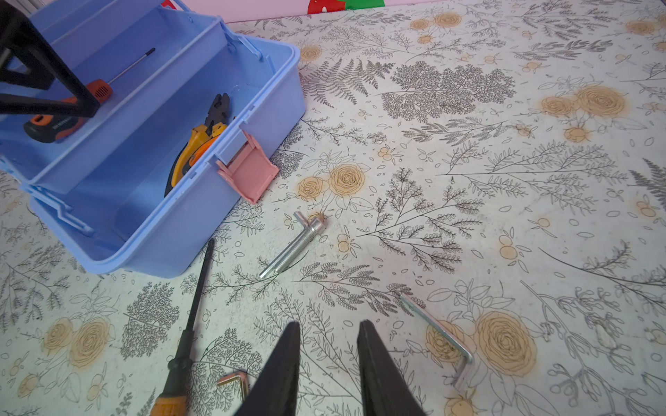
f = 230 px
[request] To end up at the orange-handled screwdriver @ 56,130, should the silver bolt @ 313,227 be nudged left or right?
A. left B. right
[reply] A. left
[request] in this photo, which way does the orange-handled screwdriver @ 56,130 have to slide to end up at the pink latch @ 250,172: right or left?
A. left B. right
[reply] B. right
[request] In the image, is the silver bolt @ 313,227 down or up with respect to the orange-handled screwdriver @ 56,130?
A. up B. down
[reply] B. down
